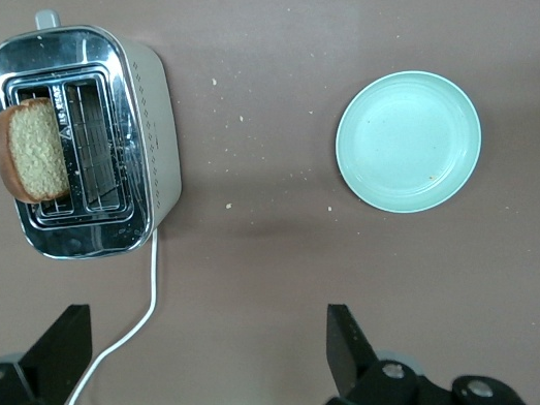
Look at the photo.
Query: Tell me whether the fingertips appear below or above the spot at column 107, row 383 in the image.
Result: Above
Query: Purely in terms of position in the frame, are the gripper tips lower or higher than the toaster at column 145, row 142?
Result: Lower
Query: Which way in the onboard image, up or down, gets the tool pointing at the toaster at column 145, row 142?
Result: Up
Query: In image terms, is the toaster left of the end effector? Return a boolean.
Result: True
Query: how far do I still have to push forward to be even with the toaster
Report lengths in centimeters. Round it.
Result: ~27cm
